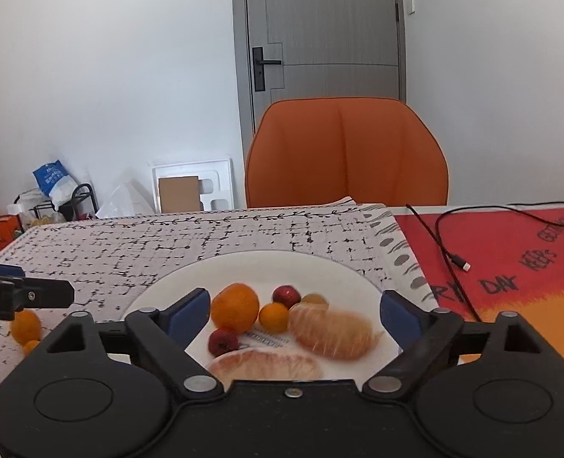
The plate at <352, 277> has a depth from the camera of 0.255 metres.
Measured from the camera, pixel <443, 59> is 1.027 metres away.
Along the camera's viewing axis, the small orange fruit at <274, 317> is 0.237 metres out.
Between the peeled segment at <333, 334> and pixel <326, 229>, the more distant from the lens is pixel <326, 229>.
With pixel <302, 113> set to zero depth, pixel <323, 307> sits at -0.481 metres.
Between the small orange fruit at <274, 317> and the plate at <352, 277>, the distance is 0.072 metres.
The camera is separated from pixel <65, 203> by 1.594 metres.
